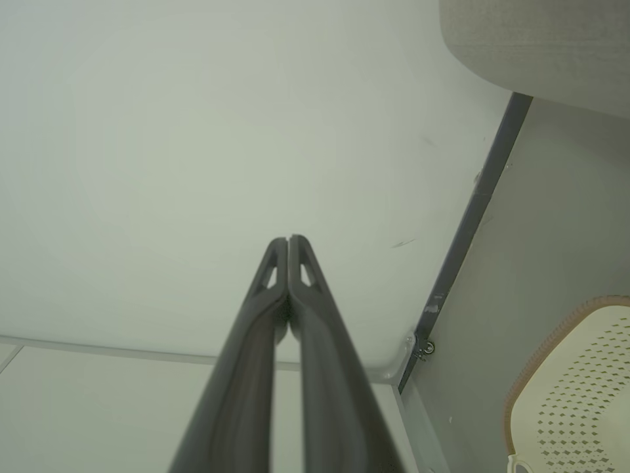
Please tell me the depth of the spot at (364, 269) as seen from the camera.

95.4 cm

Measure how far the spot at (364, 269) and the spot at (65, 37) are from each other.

86.5 cm

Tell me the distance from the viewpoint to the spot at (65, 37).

59.0 cm

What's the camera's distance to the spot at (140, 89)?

65.6 cm

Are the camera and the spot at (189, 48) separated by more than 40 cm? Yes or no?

yes

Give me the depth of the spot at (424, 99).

74.8 cm

